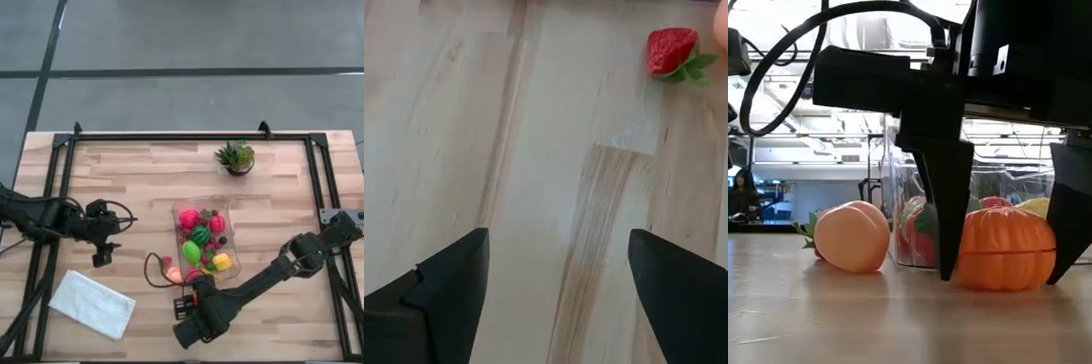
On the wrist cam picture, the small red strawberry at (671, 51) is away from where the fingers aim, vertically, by 2.5 inches up.
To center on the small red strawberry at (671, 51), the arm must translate right.
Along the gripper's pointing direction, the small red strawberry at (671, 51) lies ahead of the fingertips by 4.5 inches.
